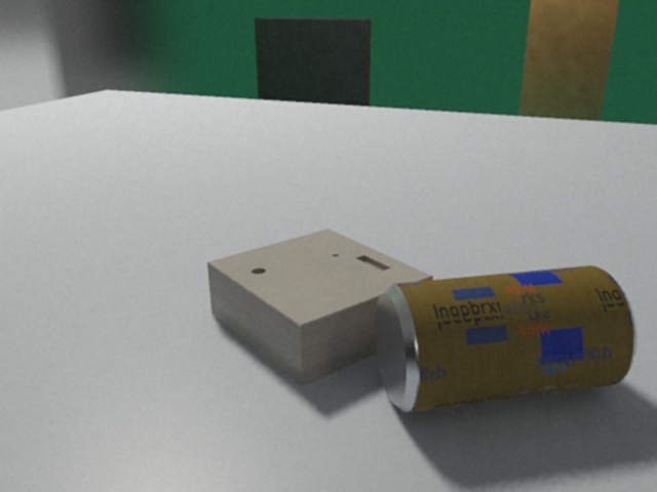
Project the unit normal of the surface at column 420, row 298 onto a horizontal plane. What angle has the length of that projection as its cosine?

~75°

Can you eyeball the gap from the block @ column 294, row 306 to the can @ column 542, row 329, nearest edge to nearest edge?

~0.012 meters

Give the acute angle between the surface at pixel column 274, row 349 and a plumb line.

~0°

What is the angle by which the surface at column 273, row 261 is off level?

~0°

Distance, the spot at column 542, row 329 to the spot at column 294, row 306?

~0.133 meters

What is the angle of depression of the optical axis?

~22°

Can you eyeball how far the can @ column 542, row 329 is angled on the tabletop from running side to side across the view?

~11°

